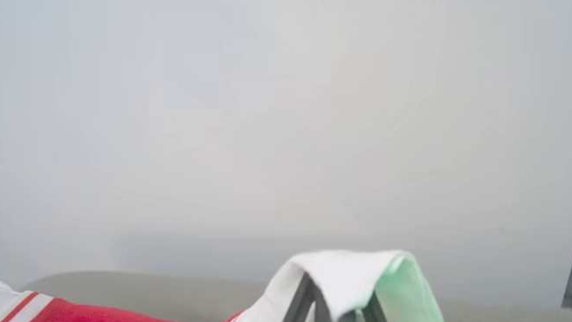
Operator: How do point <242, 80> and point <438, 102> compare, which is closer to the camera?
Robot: Point <438, 102>
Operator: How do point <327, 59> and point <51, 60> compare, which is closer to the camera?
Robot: Point <327, 59>
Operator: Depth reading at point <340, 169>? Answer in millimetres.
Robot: About 606 mm
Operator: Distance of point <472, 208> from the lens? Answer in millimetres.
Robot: About 567 mm
